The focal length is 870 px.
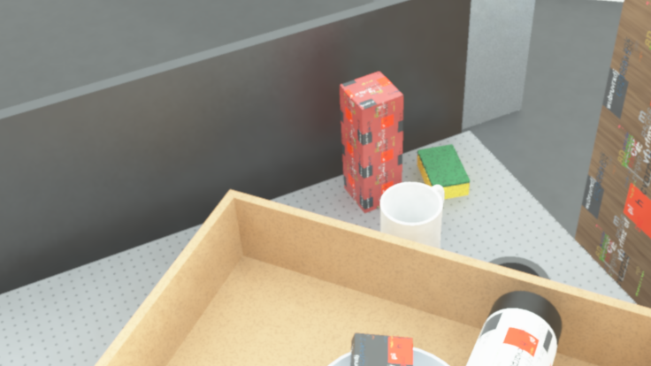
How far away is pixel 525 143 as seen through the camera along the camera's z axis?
110.51 inches

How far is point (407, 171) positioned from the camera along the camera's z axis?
1401mm

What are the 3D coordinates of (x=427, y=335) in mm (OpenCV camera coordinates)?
(136, 202, 1155)

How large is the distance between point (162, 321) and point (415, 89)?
573 millimetres

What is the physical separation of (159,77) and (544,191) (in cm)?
170.8

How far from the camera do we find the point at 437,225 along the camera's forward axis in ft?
3.954

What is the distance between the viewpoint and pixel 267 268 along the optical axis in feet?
4.126

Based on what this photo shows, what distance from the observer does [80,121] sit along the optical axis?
1180 mm

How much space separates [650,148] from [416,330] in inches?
24.69

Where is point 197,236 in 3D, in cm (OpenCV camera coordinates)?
(-16.8, 7.0, 114.8)

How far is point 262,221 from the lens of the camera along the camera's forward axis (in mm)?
1207

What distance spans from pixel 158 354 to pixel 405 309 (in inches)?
13.13

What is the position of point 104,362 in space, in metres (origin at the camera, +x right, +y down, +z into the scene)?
(-0.254, 0.206, 1.005)

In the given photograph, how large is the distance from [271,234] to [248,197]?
0.064 metres

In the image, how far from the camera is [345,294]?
1.214 metres

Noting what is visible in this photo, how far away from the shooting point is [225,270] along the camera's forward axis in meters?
1.237

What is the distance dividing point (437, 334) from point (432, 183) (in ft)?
0.877

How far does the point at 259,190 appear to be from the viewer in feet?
4.595
